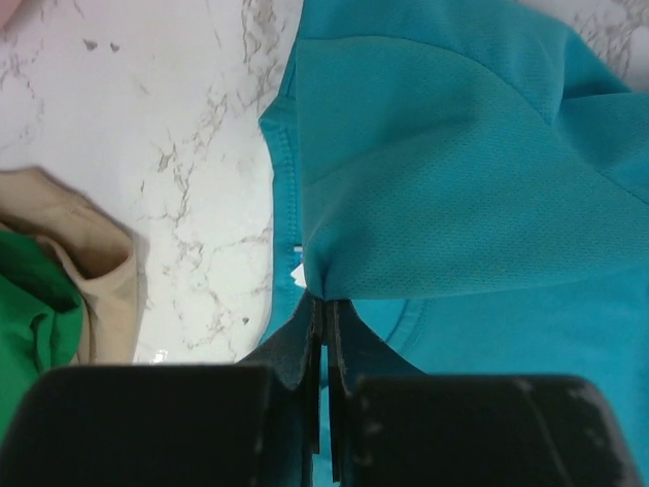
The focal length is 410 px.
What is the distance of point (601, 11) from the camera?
0.17 metres

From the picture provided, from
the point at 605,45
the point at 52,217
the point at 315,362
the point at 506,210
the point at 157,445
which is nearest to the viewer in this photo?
the point at 157,445

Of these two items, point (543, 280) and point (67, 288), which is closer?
point (543, 280)

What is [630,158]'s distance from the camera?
0.503 feet

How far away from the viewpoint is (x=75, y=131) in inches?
9.01

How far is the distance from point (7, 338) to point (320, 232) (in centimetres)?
19.2

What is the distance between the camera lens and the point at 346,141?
5.75 inches

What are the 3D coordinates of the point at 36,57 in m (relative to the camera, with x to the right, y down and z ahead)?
(-0.154, -0.100, 0.216)

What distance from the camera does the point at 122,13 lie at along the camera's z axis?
0.20m

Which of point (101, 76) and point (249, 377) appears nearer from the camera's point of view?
point (249, 377)

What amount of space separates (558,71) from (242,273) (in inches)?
7.45

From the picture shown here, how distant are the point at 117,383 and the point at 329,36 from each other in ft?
0.58

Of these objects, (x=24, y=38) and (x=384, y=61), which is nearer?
(x=384, y=61)

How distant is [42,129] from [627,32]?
298mm

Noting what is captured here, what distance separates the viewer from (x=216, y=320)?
265 millimetres

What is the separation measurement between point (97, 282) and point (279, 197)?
114 mm

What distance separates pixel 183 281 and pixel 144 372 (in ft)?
0.77

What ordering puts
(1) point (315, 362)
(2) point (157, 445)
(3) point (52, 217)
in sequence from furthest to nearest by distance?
(3) point (52, 217), (1) point (315, 362), (2) point (157, 445)

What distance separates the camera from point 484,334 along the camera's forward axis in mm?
207

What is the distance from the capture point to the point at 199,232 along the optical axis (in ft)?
0.79

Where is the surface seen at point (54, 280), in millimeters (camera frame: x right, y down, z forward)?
(-153, 21, 229)

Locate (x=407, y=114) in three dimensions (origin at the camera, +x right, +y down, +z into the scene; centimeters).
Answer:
(3.0, -4.6, 14.4)

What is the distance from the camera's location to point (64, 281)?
23.1 centimetres
